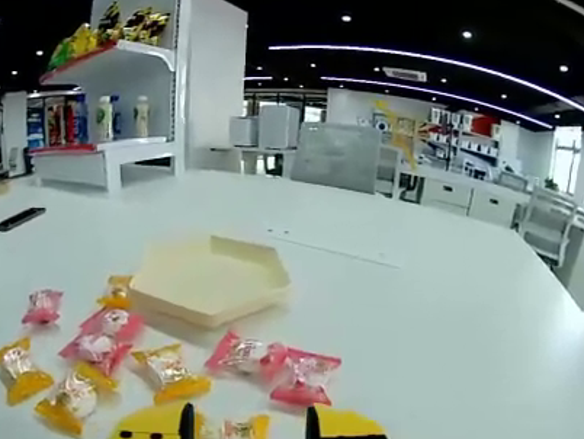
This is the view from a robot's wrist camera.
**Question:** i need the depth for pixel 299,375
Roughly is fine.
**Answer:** About 23 centimeters from the camera.

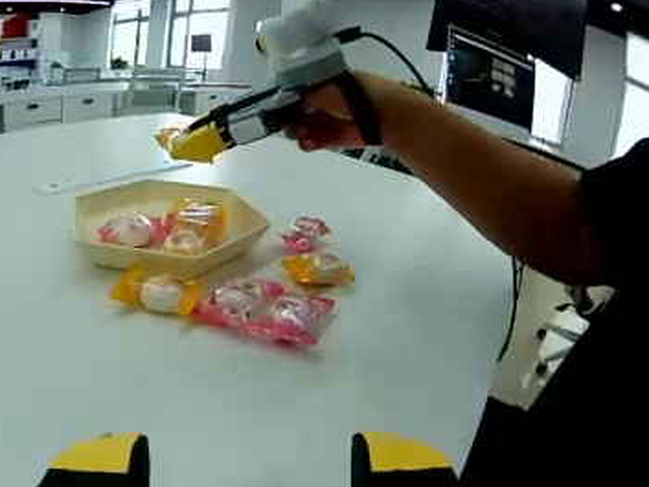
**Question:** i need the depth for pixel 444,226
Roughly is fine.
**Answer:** About 61 centimeters from the camera.

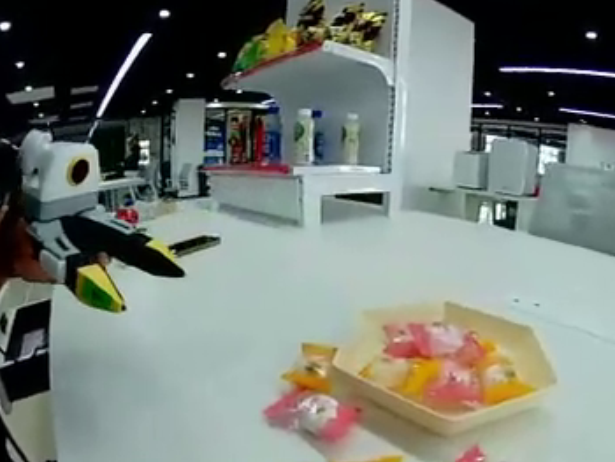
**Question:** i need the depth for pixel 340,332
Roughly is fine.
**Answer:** About 42 centimeters from the camera.

